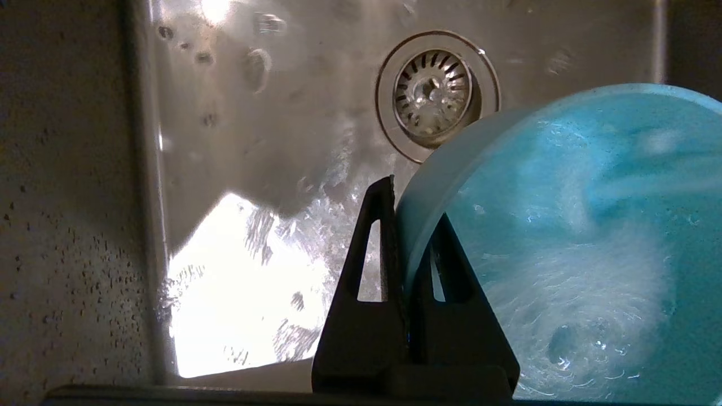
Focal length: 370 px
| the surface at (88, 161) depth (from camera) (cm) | 19.5 |
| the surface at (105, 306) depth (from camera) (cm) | 20.7 |
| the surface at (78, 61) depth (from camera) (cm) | 18.9 |
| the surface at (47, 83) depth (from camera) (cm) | 16.4 |
